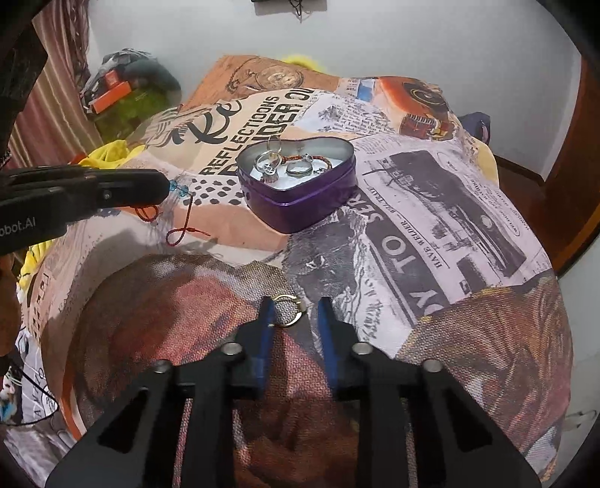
Estimate depth: pixel (284, 419). Answer in m. Leave out the unit.

0.086

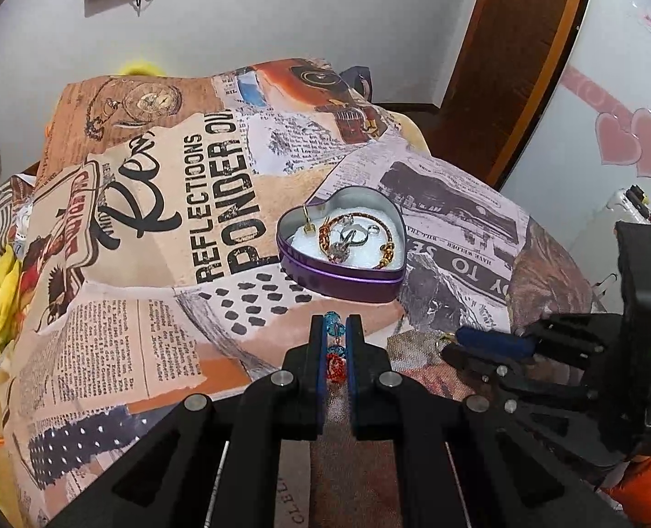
Estimate depth: pixel (350, 13). Answer in m. Leave out the unit.

1.065

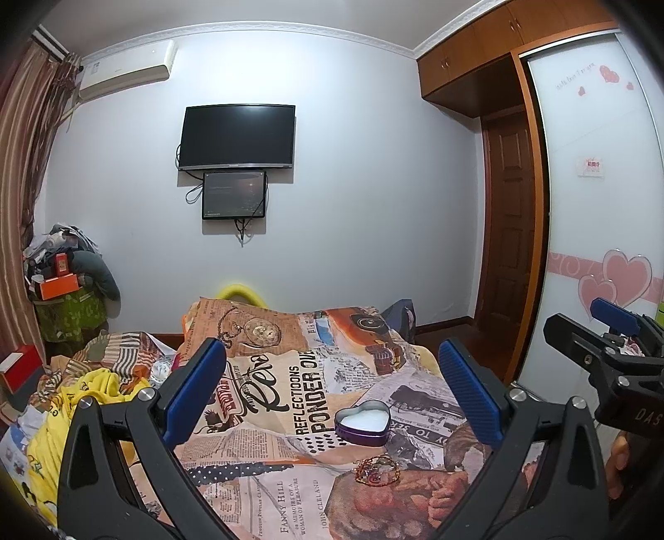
Estimate depth: pixel (229, 294). Answer in m. Leave out the unit.

1.526

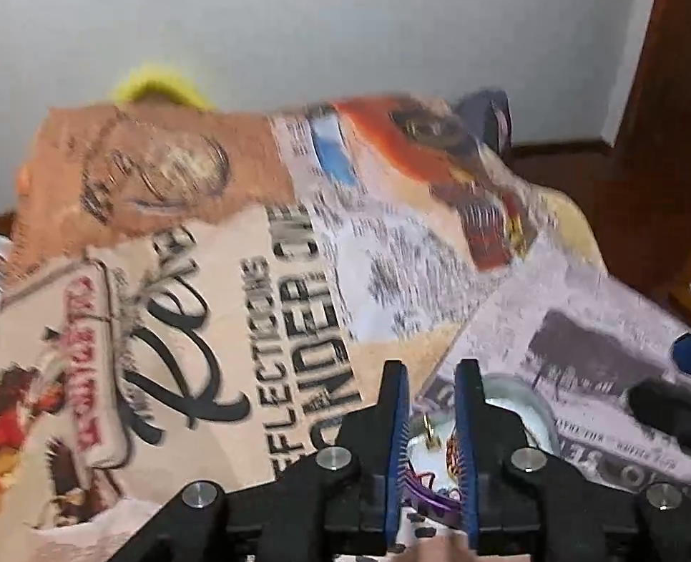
Estimate depth: pixel (370, 401). Answer in m. Leave out the unit.

0.295

